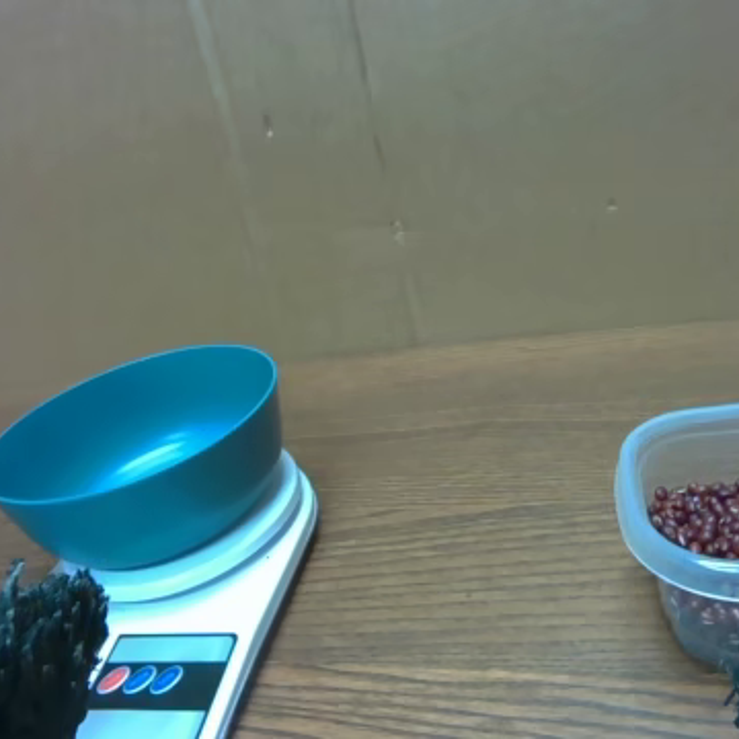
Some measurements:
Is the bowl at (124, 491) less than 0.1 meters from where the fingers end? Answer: No
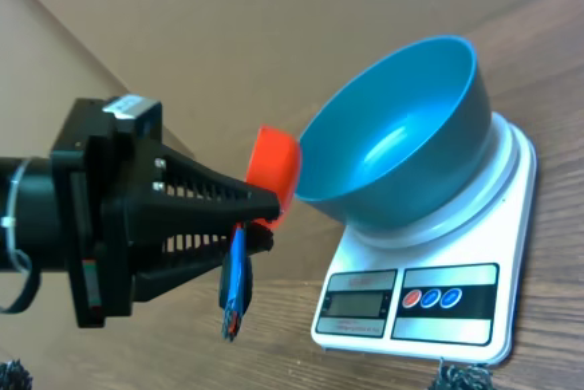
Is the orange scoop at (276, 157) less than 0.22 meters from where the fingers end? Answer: Yes
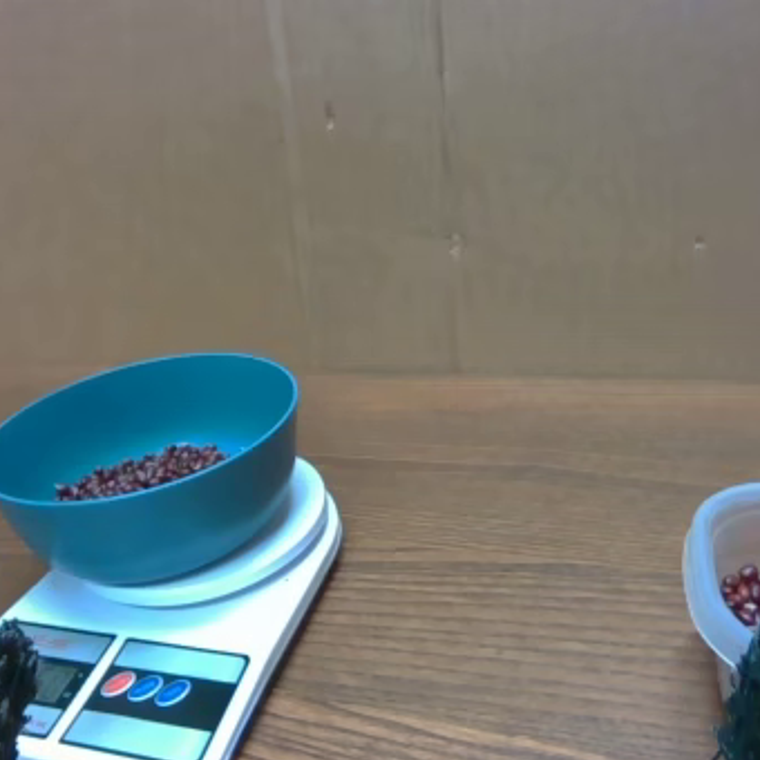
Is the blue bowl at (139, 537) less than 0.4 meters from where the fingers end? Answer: Yes
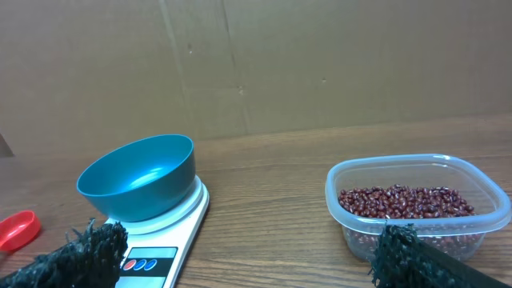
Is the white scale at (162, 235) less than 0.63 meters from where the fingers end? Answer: Yes
